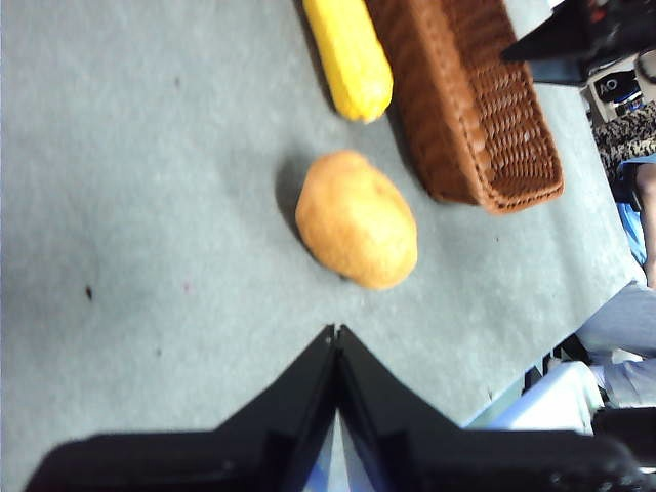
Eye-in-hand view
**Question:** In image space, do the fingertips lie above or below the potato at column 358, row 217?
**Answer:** Below

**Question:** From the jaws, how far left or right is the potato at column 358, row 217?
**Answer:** Right: 1.2cm

